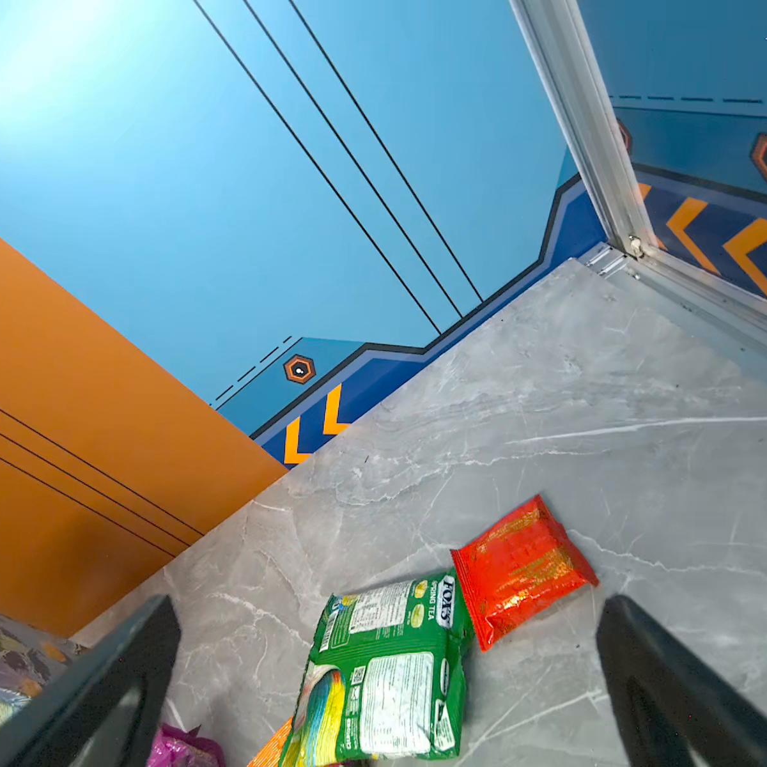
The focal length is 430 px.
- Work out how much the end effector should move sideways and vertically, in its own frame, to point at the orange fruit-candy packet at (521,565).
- The gripper should go 104 mm right and 188 mm down.
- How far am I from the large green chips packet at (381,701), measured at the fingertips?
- The gap is 290 mm.
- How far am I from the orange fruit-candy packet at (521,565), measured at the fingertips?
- The gap is 279 mm.
